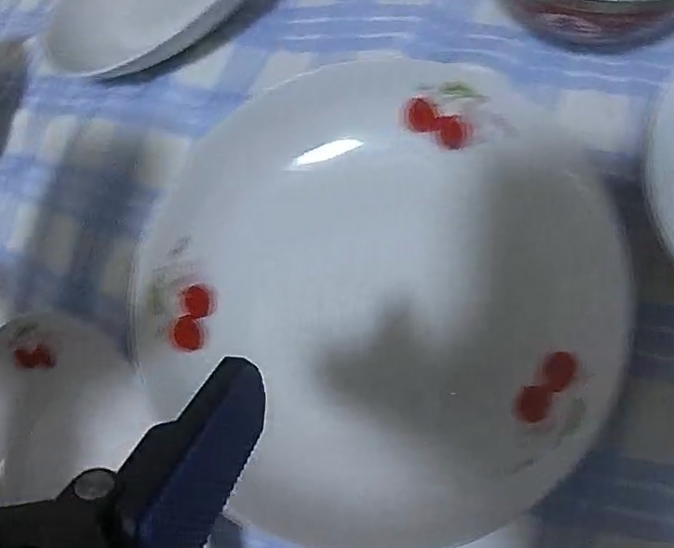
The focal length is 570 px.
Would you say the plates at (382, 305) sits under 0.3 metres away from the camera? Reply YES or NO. YES.
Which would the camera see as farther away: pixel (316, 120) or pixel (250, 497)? Pixel (316, 120).
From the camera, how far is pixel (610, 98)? 0.210 metres.
